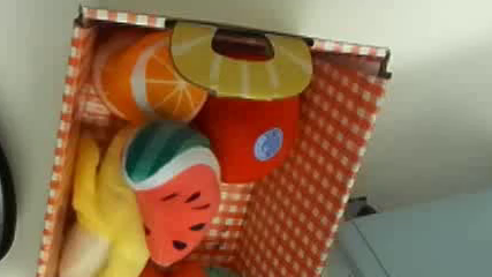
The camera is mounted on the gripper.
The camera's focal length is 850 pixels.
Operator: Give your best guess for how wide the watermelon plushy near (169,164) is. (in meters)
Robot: The watermelon plushy near (169,164) measures 0.050 meters across.
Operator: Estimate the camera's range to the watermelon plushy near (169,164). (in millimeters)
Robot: Measured from the camera, the watermelon plushy near (169,164) is 439 millimeters away.
